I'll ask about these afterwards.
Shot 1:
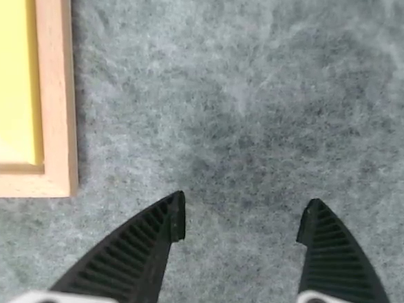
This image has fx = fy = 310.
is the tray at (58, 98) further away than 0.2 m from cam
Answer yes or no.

No.

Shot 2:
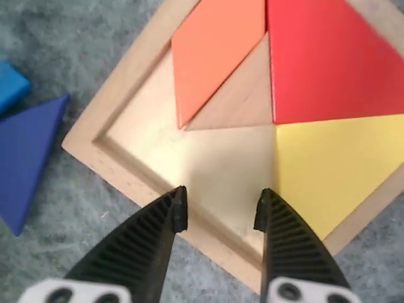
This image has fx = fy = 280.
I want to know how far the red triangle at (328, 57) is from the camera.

0.115 m.

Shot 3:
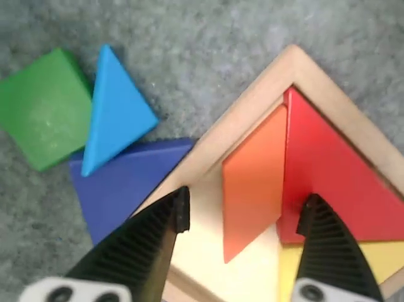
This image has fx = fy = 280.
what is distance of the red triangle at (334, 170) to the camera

0.124 m.

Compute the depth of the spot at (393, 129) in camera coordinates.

0.121 m.

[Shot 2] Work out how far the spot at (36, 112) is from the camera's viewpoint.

0.117 m.

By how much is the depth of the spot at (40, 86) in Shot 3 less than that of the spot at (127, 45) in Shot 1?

0.023 m.

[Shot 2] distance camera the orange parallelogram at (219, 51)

0.115 m.

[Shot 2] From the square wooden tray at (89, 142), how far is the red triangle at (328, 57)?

0.104 m.

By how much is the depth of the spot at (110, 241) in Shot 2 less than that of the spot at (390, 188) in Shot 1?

0.047 m.

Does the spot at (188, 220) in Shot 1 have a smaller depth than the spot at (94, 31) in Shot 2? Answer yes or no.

No.

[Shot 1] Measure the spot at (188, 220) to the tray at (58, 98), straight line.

0.075 m.

